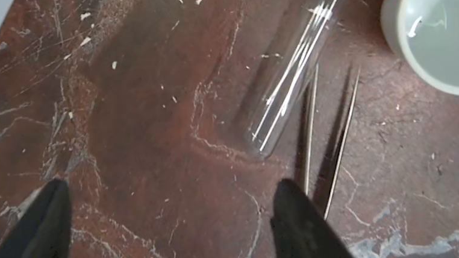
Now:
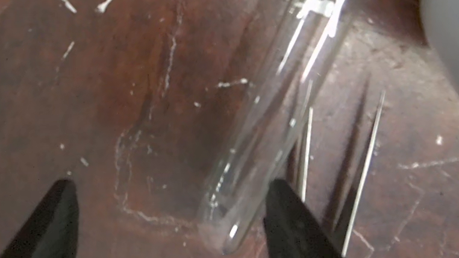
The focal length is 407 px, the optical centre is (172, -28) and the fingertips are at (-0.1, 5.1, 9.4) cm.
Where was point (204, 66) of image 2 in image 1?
[254, 43]
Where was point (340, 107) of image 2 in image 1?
[334, 78]
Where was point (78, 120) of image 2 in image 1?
[175, 70]
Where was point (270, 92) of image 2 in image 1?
[290, 62]
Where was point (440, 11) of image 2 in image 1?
[387, 17]
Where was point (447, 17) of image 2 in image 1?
[390, 19]
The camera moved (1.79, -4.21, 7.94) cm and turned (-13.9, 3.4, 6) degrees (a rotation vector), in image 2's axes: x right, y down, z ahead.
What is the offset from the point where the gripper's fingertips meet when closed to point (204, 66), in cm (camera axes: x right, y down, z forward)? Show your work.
Match in image 1: (254, 43)
Lens distortion: small
With the camera's turn undone = (254, 43) rotated by (13.9, -3.4, -6) degrees = (230, -64)
Parallax in y = -64 - 66 = -130 px
Pixels from centre = -64 - (-28) = -36 px
Depth = (focal length * move down - pixels from centre * move ahead) / parallax = (407 * (-4.21) - (-36) * 7.94) / (-130) = (-1713.47 - (-285.84)) / (-130) = -1427.63 / (-130) = 11.0 cm
Right of the camera = (x - centre x) * depth / focal length = (204 - 172) * 11.0 / 407 = 0.9 cm
Down from the camera = (y - centre y) * depth / focal length = (66 - (-28)) * 11.0 / 407 = 2.5 cm
From the fingertips = (right, down, depth) - fingertips = (0.9, 2.5, 11.0) - (-0.1, 5.1, 9.4) = (1.0, -2.6, 1.6) cm
Between the fingers? no
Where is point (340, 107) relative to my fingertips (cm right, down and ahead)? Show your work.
Match in image 1: (334, 78)
Lens distortion: small
With the camera's turn undone = (334, 78) rotated by (13.9, -3.4, -6) degrees = (307, -39)
Parallax in y = -39 - 107 = -146 px
Pixels from centre = -39 - (-28) = -11 px
Depth = (focal length * move down - pixels from centre * move ahead) / parallax = (407 * (-4.21) - (-11) * 7.94) / (-146) = (-1713.47 - (-87.34)) / (-146) = -1626.13 / (-146) = 11.1 cm
Right of the camera ~ 4.6 cm
Down from the camera ~ 3.5 cm
From the fingertips = (right, down, depth) - fingertips = (4.6, 3.5, 11.1) - (-0.1, 5.1, 9.4) = (4.7, -1.6, 1.7) cm
Between the fingers? no
